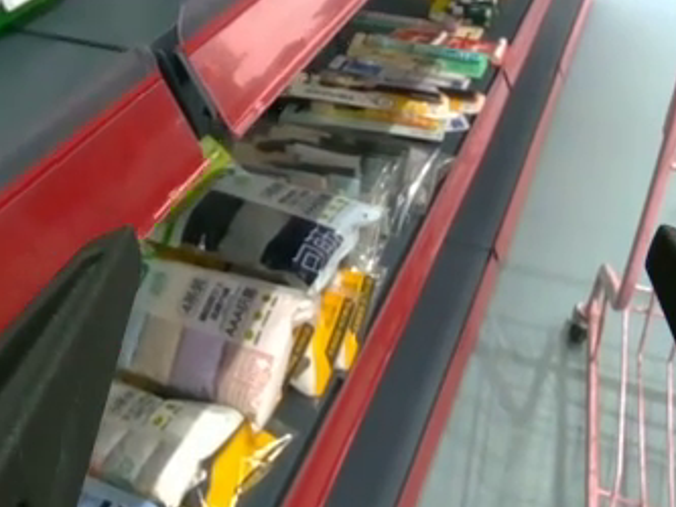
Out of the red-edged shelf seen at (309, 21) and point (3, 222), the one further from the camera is the red-edged shelf seen at (309, 21).
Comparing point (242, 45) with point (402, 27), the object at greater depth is point (402, 27).
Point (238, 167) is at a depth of 75.1 centimeters.
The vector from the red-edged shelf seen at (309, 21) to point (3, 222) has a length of 18.0 centimeters.
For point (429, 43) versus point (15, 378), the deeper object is point (429, 43).
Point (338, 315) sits 64.3 centimeters from the camera.
